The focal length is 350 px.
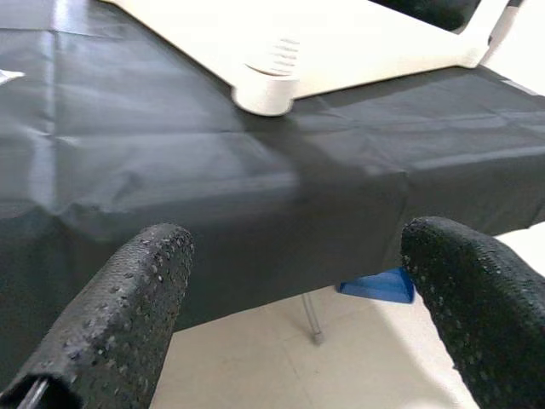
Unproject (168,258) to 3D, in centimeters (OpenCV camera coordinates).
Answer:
(-2.6, 1.3, 8.1)

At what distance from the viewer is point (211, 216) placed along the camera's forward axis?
0.199m

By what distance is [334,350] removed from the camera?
2.988ft

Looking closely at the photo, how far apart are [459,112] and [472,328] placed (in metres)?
0.387

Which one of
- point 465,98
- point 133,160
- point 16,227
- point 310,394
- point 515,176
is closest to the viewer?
point 16,227

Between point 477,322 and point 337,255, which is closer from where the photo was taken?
point 477,322

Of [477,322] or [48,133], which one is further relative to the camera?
[48,133]

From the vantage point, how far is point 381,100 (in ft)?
1.233

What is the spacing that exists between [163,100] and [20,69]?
116 mm

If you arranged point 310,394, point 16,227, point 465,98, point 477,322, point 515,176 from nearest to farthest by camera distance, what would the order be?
1. point 477,322
2. point 16,227
3. point 515,176
4. point 465,98
5. point 310,394

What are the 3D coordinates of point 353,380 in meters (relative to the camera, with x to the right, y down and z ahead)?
(0.196, 0.445, 0.861)

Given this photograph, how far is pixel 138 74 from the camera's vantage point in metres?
0.310

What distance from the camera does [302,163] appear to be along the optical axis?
25.2 cm

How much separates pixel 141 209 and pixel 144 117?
9.7cm

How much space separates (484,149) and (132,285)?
0.348 meters

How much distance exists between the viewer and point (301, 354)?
888 mm

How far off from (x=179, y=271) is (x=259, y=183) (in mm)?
144

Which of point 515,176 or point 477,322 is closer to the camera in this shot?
point 477,322

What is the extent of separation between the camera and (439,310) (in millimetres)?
82

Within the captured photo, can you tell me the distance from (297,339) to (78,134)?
0.826 m

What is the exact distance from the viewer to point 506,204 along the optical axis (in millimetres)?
326

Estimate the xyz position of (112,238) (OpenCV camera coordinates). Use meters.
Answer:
(-0.083, 0.017, 0.174)

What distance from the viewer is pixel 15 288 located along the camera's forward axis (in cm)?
16.1
